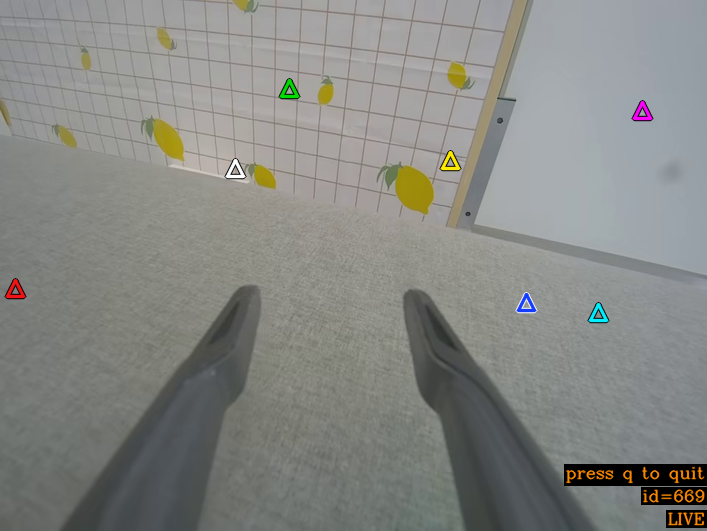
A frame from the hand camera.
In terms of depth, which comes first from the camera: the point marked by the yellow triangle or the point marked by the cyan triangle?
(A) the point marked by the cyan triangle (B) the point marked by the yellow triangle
(A)
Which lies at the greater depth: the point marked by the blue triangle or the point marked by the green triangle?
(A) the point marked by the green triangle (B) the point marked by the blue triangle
(A)
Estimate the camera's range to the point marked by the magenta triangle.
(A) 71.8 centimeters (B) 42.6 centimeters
(A)
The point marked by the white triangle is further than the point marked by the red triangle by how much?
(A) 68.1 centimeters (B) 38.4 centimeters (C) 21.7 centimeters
(A)
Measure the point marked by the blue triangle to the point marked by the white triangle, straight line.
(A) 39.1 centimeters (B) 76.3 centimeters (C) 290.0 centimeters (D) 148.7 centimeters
(B)
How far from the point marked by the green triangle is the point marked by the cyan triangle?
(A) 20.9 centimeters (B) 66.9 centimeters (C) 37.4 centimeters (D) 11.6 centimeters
(B)
